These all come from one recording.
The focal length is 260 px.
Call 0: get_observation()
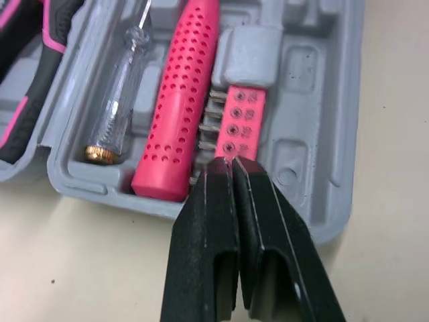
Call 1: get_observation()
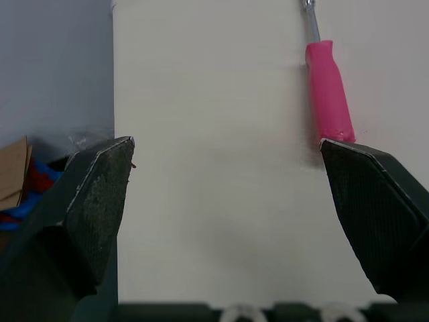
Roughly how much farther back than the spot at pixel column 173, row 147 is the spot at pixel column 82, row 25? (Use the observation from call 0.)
~24 millimeters

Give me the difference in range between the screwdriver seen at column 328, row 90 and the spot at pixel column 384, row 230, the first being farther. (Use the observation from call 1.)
~105 millimeters

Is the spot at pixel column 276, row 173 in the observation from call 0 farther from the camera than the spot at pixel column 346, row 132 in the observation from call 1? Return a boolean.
False

